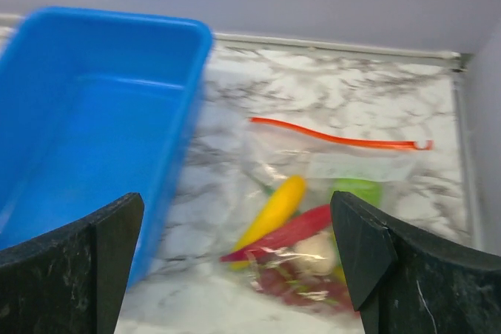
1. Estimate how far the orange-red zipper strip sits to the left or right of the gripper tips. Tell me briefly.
Roughly 8.3 in right.
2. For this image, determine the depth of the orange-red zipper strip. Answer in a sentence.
It's roughly 19.8 in from the lens.
